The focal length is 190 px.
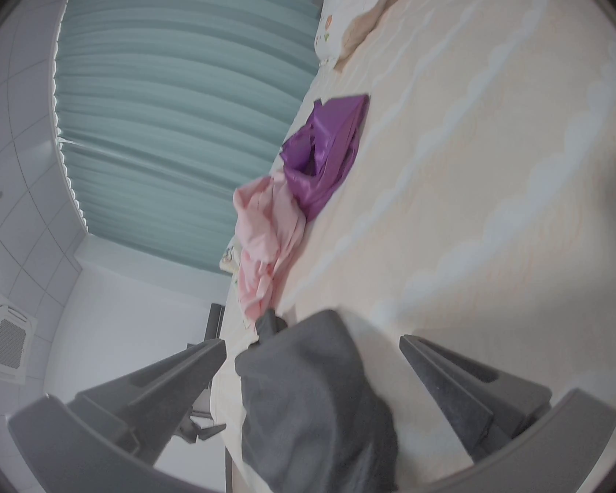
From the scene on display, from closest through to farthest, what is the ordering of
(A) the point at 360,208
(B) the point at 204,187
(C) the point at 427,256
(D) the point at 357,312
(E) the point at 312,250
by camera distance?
(C) the point at 427,256, (D) the point at 357,312, (A) the point at 360,208, (E) the point at 312,250, (B) the point at 204,187

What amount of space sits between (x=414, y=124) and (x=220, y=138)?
1.65m

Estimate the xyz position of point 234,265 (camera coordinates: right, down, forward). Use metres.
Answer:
(-0.155, 0.041, 0.384)

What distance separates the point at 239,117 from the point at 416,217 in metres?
1.59

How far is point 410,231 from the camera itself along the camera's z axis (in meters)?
0.11

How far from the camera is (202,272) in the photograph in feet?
8.86

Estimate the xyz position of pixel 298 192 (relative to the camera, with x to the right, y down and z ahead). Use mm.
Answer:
(-13, -73, 251)

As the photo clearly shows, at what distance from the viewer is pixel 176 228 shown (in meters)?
2.06

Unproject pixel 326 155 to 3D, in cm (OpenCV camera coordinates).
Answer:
(2.2, -10.6, 21.0)

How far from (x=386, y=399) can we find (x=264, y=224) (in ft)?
0.72

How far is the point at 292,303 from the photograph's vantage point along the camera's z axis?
250mm

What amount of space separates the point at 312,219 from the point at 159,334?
2.97m

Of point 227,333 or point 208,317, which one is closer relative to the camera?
point 227,333

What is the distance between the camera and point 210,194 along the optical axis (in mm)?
1745

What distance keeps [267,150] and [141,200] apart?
1572 millimetres

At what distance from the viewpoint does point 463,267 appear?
76 millimetres

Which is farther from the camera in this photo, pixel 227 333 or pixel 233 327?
pixel 227 333

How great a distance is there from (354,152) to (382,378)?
21.1cm

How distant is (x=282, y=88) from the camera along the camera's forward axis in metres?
1.10

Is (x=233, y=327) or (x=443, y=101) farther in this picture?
(x=233, y=327)

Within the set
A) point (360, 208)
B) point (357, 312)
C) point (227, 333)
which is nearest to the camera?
point (357, 312)

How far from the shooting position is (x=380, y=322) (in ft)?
0.38

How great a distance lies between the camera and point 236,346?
54.1 cm
